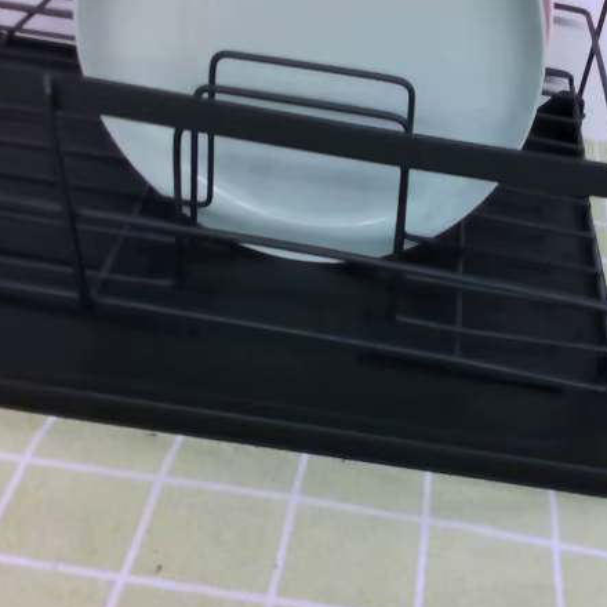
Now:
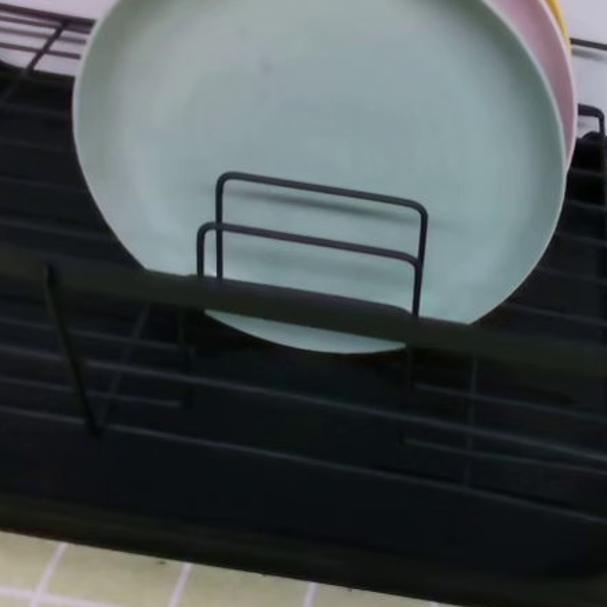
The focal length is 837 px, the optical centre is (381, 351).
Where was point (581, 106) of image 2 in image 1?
[551, 67]
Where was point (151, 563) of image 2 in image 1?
[142, 435]
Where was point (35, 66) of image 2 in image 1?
[23, 26]
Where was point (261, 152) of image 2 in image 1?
[253, 34]
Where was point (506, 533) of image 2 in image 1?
[497, 409]
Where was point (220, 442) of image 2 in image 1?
[210, 329]
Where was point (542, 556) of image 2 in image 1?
[534, 428]
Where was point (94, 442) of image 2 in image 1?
[84, 326]
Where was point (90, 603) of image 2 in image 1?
[80, 465]
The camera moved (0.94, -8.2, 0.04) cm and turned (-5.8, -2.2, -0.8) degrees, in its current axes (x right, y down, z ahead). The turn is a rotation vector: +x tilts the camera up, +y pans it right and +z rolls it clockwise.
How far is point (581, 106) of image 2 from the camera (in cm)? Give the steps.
In image 1: (551, 67)
Lens distortion: small
Corrected for the turn = (551, 67) rotated by (5.8, 2.2, 0.8) degrees = (597, -31)
Disparity in y = -31 − 106 = -137 px
Pixels from centre = -31 − 351 = -382 px
Depth = (focal length × move down − pixels from centre × move ahead) / disparity = (837 × (-8.2) − (-382) × 0.04) / (-137) = (-6863.4 − (-15.28)) / (-137) = -6848.12 / (-137) = 50.0 cm
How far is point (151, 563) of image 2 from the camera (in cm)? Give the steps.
In image 1: (142, 435)
Lens distortion: small
Corrected for the turn = (142, 435) rotated by (5.8, 2.2, 0.8) degrees = (177, 346)
Disparity in y = 346 − 563 = -217 px
Pixels from centre = 346 − 351 = -5 px
Depth = (focal length × move down − pixels from centre × move ahead) / disparity = (837 × (-8.2) − (-5) × 0.04) / (-217) = (-6863.4 − (-0.2)) / (-217) = -6863.2 / (-217) = 31.6 cm
